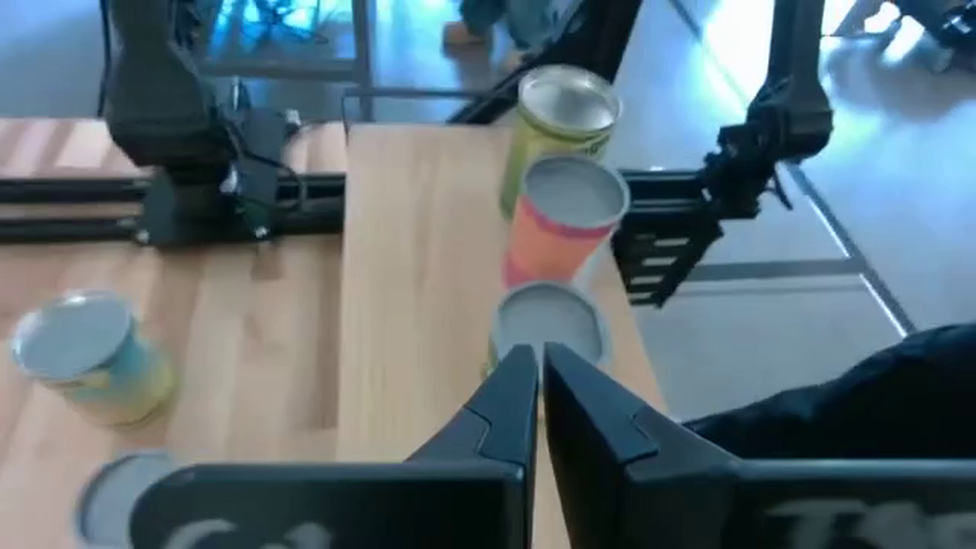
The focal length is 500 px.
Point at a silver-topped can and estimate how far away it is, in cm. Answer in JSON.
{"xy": [551, 317], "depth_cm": 26.4}
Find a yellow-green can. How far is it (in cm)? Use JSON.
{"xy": [569, 113], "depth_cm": 29.9}
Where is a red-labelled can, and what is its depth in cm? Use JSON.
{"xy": [572, 214], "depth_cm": 26.8}
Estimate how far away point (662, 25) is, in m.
2.594
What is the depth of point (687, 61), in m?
2.397
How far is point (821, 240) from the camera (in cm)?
175.3
